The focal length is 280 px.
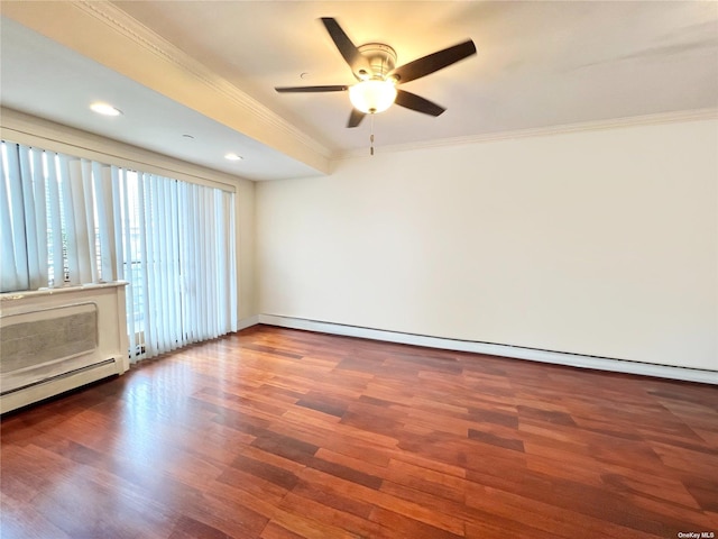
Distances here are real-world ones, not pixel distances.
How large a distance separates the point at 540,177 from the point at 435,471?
308cm

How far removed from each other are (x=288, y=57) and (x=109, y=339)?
3009 millimetres

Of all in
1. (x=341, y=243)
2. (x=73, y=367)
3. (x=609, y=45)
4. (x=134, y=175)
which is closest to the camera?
(x=609, y=45)

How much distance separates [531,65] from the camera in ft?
6.53

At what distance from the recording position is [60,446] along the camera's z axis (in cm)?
177

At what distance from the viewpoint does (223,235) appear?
402 centimetres

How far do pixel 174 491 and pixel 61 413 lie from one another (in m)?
1.46

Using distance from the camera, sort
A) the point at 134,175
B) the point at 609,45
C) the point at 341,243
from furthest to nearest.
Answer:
the point at 341,243 > the point at 134,175 > the point at 609,45

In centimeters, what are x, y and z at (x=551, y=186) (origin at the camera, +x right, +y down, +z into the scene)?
(213, -91, 304)

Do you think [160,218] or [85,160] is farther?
[160,218]

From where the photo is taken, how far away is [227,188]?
400 cm

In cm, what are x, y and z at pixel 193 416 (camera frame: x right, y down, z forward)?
(-127, 112, 211)

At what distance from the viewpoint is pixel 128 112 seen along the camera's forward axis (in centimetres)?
212

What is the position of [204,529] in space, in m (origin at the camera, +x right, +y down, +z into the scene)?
(-0.71, 1.20, 1.27)

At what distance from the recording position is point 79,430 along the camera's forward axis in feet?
6.31

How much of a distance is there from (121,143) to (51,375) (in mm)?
2206

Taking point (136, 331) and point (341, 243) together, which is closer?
point (136, 331)

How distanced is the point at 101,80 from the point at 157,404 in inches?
92.1

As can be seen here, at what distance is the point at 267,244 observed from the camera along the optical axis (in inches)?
179

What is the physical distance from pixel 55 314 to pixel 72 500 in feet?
5.29

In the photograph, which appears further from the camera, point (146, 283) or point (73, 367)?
point (146, 283)

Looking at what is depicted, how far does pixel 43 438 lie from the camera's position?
183 centimetres

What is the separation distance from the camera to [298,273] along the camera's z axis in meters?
4.34
